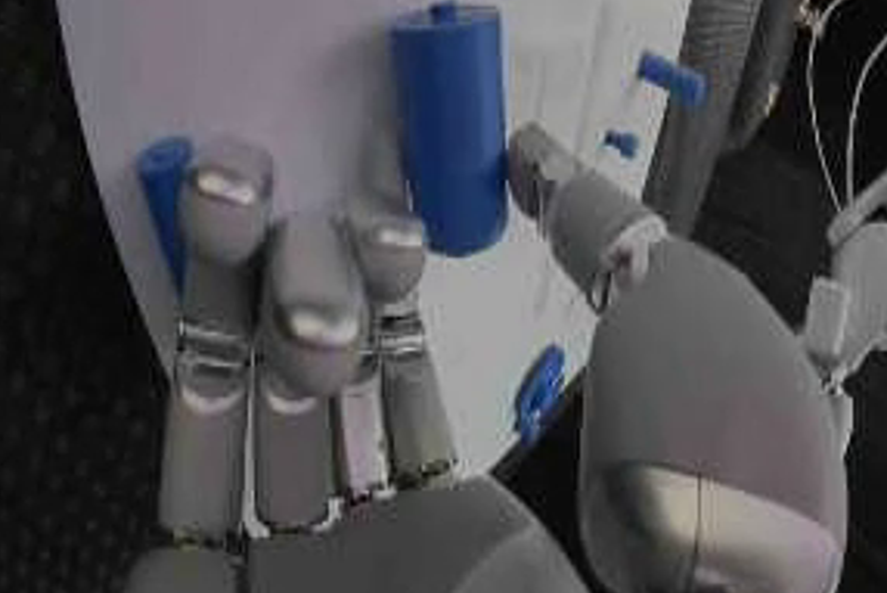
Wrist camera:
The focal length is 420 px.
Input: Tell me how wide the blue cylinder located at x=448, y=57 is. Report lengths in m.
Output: 0.031
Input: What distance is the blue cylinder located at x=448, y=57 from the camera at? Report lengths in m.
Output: 0.107
